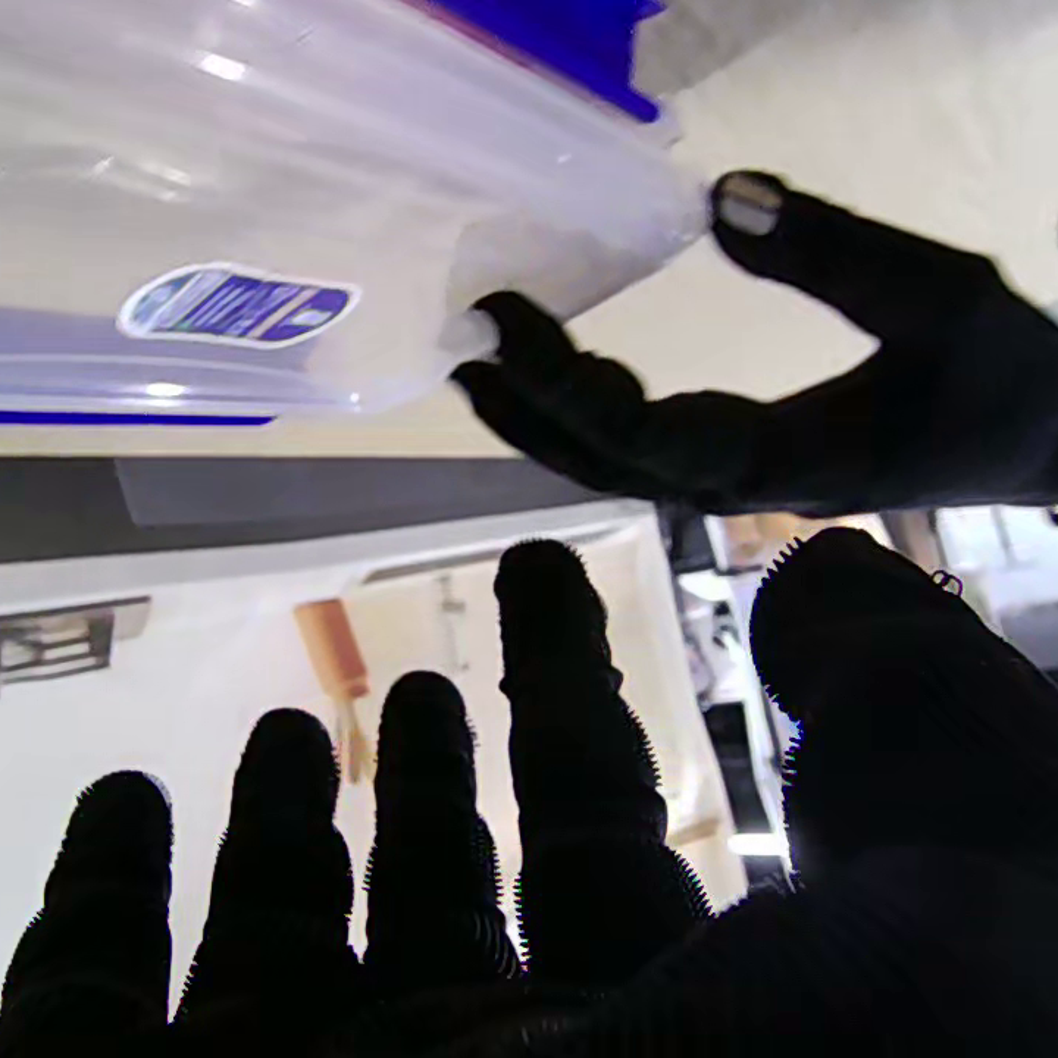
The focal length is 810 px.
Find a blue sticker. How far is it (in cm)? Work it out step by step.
Pixel: (210, 303)
Endpoints: (131, 296), (345, 314)
Span in pixels = √((345 − 131)² + (314 − 296)²) = 215 px
Real span ≈ 4.9 cm
Distance = focal length × real span / span in pixels = 810 × 4.9 / 215 = 18.5 cm
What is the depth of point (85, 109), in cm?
10.7
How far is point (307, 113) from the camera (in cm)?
12.0
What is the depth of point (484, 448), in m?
0.83
